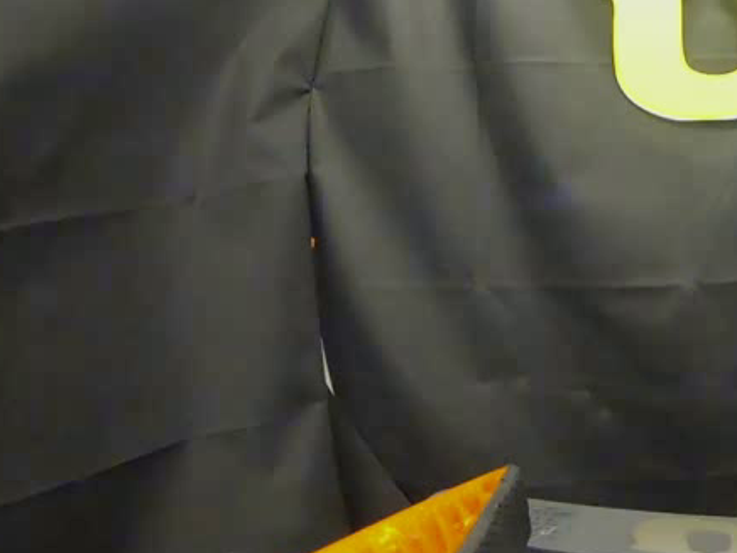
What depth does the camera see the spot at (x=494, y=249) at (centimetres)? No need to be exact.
approx. 82 centimetres
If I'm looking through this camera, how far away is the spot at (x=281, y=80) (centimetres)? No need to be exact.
approx. 83 centimetres
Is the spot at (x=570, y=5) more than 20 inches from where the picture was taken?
yes
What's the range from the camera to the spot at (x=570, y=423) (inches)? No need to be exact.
approx. 32 inches
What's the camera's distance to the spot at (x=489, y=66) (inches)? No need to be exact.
approx. 31 inches
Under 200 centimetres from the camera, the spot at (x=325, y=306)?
yes
